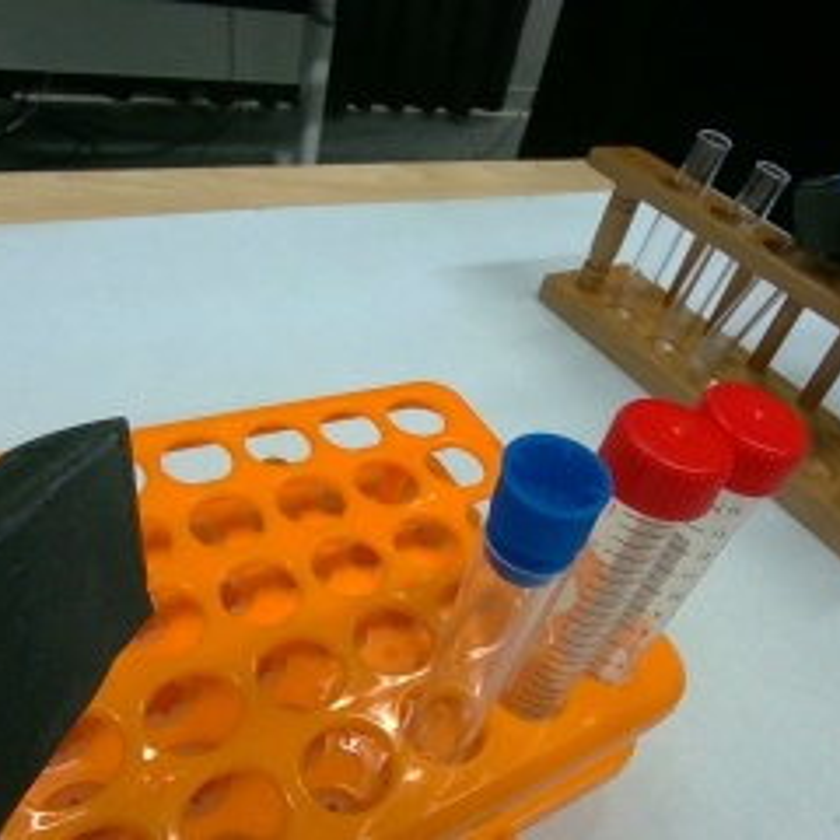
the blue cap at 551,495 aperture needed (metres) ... 0.014
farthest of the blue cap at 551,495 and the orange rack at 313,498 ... orange rack
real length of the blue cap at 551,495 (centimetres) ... 2.3
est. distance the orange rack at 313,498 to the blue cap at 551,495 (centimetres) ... 10.7
